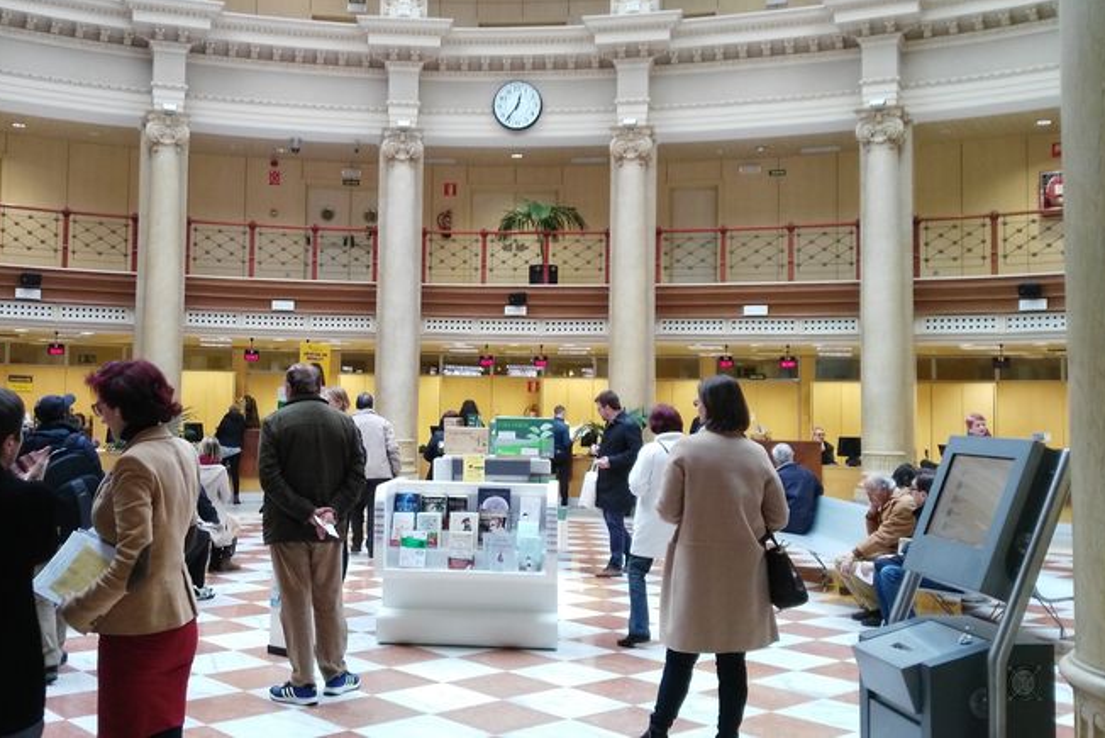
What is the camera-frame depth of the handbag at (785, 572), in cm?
503.0
